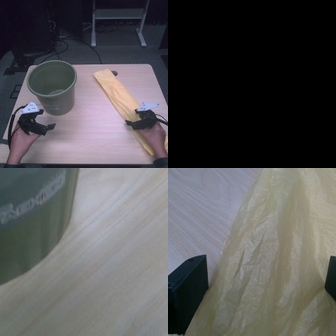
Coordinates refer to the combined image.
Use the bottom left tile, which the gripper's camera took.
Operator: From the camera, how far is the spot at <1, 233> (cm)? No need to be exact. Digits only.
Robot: 15
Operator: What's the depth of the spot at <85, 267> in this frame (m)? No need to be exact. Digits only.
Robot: 0.21
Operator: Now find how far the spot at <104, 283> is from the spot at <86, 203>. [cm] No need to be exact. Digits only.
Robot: 7
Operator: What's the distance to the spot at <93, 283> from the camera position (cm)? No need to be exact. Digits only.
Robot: 21
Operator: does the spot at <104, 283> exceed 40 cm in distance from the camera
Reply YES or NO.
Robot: NO
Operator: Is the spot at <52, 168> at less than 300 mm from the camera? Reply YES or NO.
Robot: YES
